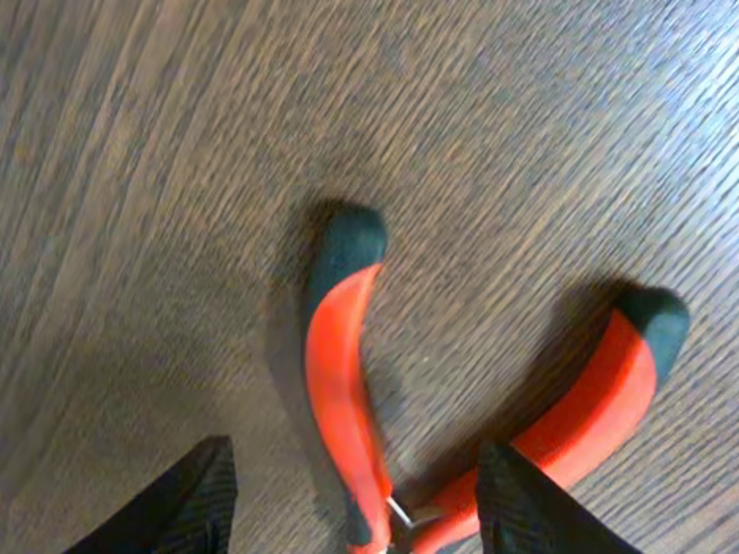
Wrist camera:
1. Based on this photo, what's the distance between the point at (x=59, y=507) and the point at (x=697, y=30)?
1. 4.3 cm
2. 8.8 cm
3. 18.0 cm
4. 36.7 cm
3.
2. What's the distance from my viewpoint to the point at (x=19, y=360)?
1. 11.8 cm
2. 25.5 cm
1.
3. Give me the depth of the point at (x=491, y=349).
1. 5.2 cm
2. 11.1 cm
2.
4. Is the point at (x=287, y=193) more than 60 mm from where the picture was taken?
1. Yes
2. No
1.
